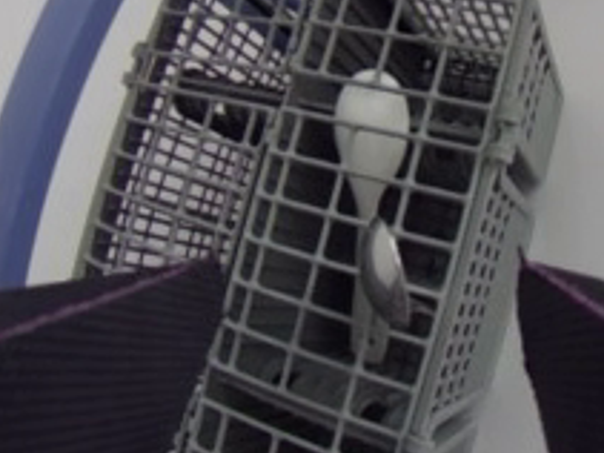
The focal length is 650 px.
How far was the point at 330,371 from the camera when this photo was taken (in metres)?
0.20

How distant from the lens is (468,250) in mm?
183

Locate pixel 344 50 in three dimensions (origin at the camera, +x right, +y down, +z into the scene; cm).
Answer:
(1.4, -5.9, 21.3)

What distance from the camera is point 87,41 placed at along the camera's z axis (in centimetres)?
13.1

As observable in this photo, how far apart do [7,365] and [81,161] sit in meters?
0.40

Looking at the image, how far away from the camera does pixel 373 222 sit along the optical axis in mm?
197

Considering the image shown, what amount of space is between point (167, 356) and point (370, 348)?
0.347 feet

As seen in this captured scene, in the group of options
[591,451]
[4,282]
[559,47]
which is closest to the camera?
[591,451]

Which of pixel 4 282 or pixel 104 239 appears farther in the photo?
pixel 104 239

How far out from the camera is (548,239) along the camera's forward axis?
284 mm

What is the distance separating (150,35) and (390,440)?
0.579 ft

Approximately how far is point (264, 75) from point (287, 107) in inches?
0.96

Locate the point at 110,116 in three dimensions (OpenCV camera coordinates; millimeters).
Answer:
(-132, -70, 425)

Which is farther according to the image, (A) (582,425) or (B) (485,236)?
(B) (485,236)

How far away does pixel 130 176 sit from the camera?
255 millimetres

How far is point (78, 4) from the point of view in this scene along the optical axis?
12.9 cm

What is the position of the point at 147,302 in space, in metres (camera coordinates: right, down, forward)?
(-0.022, 0.011, 0.089)

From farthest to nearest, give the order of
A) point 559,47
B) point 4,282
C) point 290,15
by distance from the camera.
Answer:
point 559,47 > point 290,15 > point 4,282

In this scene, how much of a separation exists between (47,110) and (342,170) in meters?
0.10

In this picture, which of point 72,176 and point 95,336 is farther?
point 72,176

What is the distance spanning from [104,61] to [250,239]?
28.2cm

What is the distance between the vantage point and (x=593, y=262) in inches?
10.75

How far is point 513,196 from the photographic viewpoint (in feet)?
0.77
